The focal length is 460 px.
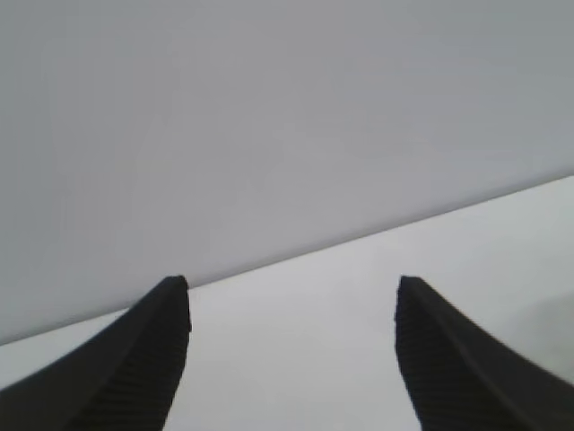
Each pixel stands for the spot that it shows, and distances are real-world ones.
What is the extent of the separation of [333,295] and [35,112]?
32.1cm

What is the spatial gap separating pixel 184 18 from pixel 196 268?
27.6 centimetres

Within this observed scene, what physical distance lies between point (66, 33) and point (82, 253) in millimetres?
229

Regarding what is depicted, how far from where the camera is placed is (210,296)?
1.633 feet

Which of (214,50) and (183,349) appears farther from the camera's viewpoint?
(214,50)

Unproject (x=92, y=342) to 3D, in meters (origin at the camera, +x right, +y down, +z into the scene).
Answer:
(-0.037, 0.026, 0.087)

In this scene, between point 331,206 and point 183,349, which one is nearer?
point 183,349

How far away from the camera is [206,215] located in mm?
505

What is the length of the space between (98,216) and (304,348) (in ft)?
0.813

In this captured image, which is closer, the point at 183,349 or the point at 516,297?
the point at 183,349

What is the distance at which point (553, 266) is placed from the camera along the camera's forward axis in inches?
17.13

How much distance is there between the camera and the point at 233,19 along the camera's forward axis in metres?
0.396

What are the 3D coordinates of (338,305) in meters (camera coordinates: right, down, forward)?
(0.044, 0.099, 0.449)

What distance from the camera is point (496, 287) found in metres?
0.426

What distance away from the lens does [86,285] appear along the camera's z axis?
0.518 metres

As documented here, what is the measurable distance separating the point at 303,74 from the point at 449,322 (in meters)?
0.384

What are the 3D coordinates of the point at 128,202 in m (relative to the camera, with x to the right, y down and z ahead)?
(-0.168, -0.001, 0.476)

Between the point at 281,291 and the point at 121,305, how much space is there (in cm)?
20.0

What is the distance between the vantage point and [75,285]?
513 millimetres

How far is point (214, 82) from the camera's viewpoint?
42.7cm

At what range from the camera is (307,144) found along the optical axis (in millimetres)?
489
